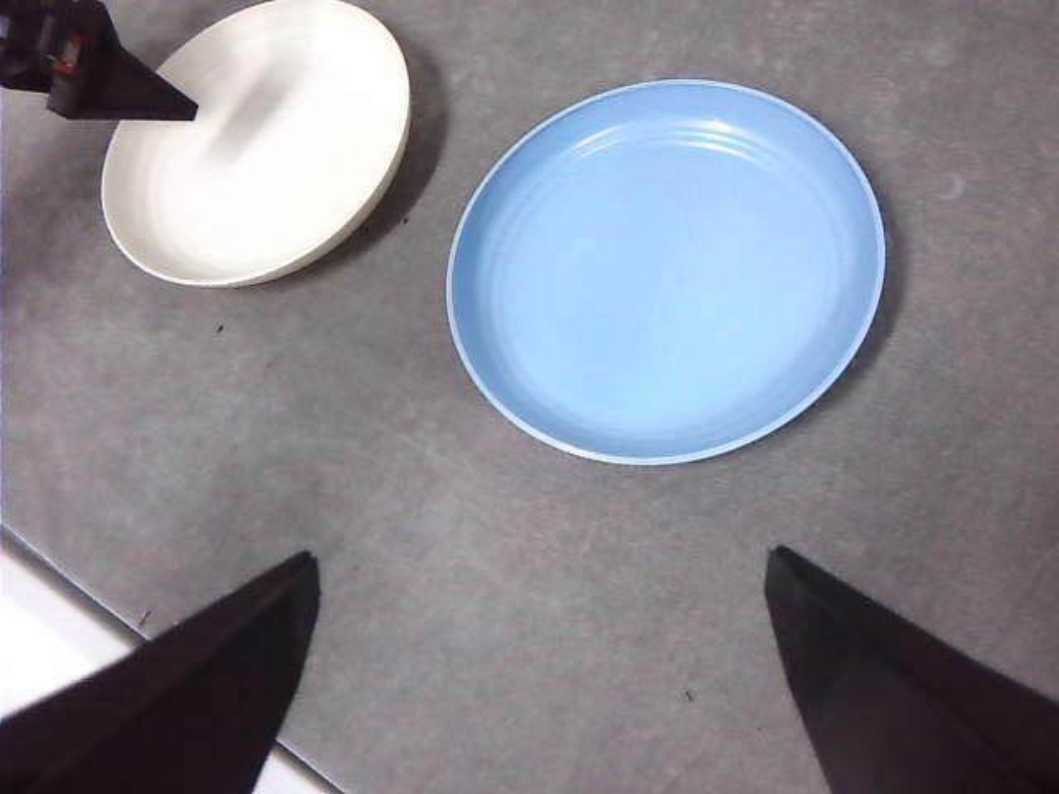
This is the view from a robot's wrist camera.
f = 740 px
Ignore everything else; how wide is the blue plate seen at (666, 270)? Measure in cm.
20 centimeters
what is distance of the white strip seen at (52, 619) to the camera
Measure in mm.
382 millimeters
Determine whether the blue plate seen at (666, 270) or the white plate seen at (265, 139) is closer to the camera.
The blue plate
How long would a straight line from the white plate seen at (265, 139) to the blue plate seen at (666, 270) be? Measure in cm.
26 centimeters
